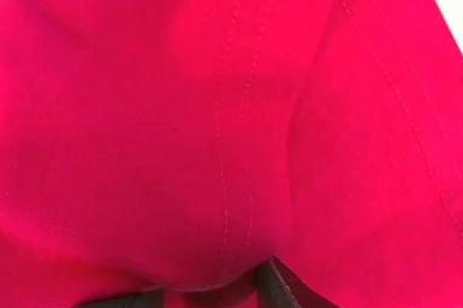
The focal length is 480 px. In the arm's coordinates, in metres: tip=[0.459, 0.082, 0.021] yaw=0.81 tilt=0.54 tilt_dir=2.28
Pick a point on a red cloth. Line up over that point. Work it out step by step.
Red cloth: at (205, 100)
Spot straight below the gripper: (208, 261)
Gap right in the image ≈ -0.002 m
Gap up in the image ≈ 0.051 m
Image right, in the arm's axes = (cos(yaw), sin(yaw)) = (cos(0.81), sin(0.81)) = (0.689, 0.724)
Image up, in the arm's axes = (-sin(yaw), cos(yaw)) = (-0.724, 0.689)
Move = gap right × image right + gap up × image up = -0.002 × (0.689, 0.724) + 0.051 × (-0.724, 0.689) = (-0.038, 0.034) m
New position = tip + move = (0.459, 0.082) + (-0.038, 0.034) = (0.421, 0.116) m
Distance to move = √((-0.038)² + 0.034²) = 0.051 m
Lined up before moving (within 0.02 m)? 0.051 ≥ 0.02, so no
